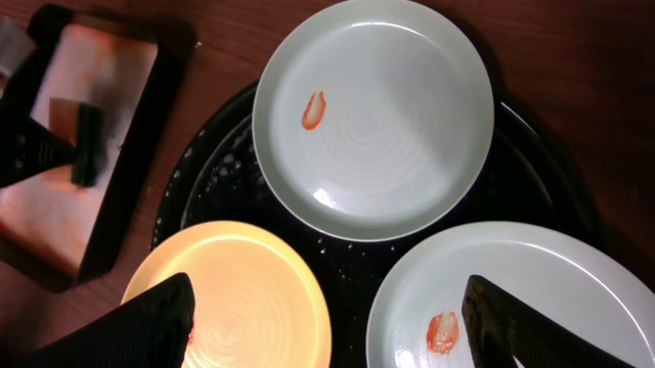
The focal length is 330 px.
[request] Describe the move, relative to the hand, that would put the fingertips at the yellow plate at [260, 316].
[reply] Left 55 mm / down 150 mm / forward 138 mm
